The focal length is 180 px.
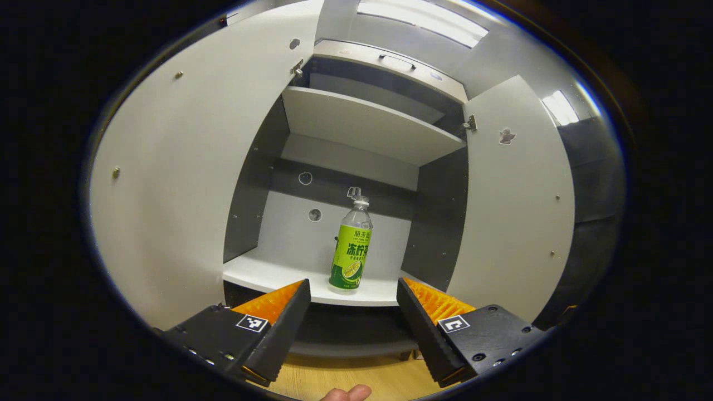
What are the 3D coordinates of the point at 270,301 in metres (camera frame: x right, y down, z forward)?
(-0.062, 0.082, 0.100)

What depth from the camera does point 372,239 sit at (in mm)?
549

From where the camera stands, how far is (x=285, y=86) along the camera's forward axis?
27.3cm

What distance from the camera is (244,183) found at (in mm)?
288

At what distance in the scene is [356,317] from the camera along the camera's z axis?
1.502 ft

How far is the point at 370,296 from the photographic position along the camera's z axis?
303 mm

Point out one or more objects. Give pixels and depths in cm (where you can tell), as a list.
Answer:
- white cabinet shelf (262, 272): 29.8 cm
- clear green-labelled plastic bottle (352, 250)

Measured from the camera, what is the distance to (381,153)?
567 mm

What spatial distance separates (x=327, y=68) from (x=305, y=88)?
0.155 meters

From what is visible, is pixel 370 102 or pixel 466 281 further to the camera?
pixel 370 102

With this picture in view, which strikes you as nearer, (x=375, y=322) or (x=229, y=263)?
(x=229, y=263)

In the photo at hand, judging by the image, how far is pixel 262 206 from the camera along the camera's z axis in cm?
44.6

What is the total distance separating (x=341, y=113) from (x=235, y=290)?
51.3cm

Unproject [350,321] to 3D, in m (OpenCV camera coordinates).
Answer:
(-0.018, 0.410, 0.431)

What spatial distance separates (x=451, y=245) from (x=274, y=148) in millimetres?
520

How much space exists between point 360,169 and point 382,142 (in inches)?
4.68

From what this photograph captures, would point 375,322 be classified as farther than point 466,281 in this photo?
Yes

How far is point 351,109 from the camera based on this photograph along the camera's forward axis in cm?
36.4
